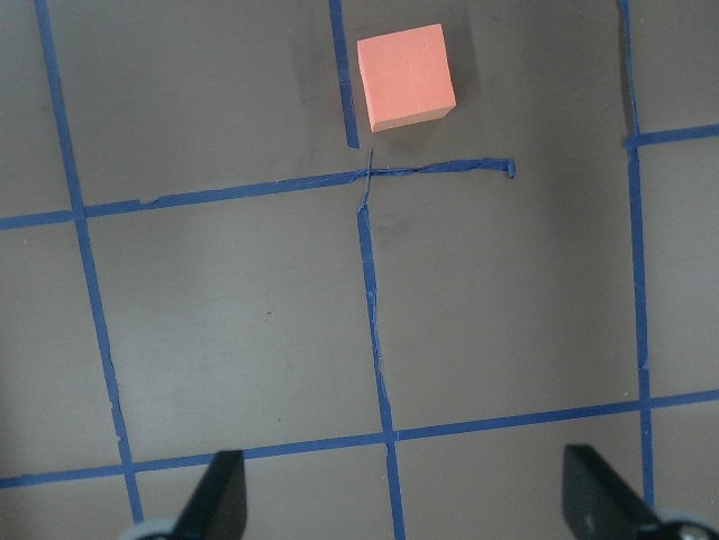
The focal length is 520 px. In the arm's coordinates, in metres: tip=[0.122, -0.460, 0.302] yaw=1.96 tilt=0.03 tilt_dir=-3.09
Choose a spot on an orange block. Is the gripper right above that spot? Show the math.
Orange block: at (402, 64)
Going straight down, the gripper lands at: (374, 312)
Error right in the picture ≈ 0.022 m
Error up in the picture ≈ 0.190 m
Picture right, in the arm's axes = (cos(yaw), sin(yaw)) = (cos(1.96), sin(1.96)) = (-0.379, 0.925)
Picture up, in the arm's axes = (-sin(yaw), cos(yaw)) = (-0.925, -0.379)
Move = error right × picture right + error up × picture up = 0.022 × (-0.379, 0.925) + 0.190 × (-0.925, -0.379) = (-0.184, -0.052) m
Target = tip + move = (0.122, -0.460) + (-0.184, -0.052) = (-0.062, -0.512) m
Length of the move = √((-0.184)² + (-0.052)²) = 0.191 m
Lined up (within 0.02 m)? 0.191 ≥ 0.02, so no
